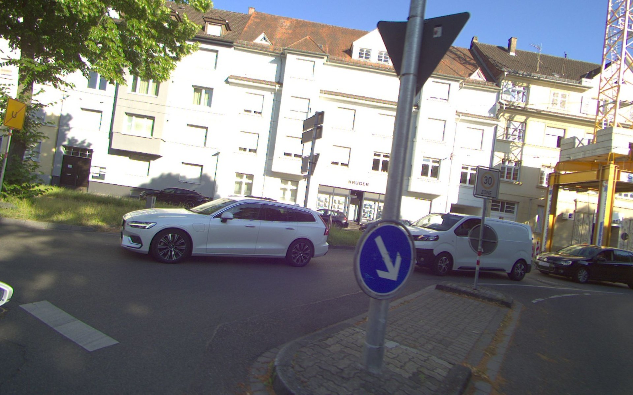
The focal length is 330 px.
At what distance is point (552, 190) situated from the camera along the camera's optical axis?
25529 millimetres

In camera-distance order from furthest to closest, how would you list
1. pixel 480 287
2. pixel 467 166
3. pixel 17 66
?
pixel 467 166
pixel 17 66
pixel 480 287

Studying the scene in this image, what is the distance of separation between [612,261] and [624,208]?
22826 mm

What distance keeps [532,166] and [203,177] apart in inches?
1120

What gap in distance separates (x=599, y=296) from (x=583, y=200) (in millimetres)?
24493

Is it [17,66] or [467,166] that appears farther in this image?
[467,166]

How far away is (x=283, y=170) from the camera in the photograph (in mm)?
26512

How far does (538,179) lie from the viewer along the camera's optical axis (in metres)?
28.7

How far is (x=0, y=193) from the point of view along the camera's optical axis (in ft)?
30.8

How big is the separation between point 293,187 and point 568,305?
71.8ft

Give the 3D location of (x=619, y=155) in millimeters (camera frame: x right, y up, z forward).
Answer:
(19993, 3273, 21550)

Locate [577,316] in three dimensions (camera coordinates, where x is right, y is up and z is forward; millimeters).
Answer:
(5299, -2167, 6643)

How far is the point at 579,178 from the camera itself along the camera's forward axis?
2327 centimetres

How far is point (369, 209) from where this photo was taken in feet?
92.3

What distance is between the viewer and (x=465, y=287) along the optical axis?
7258 mm

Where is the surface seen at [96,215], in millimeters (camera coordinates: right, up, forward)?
(-6697, -276, 9830)

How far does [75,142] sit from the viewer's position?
26.3 meters

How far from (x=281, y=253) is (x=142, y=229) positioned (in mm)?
2884

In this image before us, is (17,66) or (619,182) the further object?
(619,182)

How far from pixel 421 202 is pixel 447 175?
3.03 m

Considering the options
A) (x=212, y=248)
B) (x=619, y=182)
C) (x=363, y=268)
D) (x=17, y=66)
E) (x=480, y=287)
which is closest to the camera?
(x=212, y=248)

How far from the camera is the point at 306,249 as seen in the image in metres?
7.89

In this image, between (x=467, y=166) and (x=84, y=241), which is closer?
(x=84, y=241)
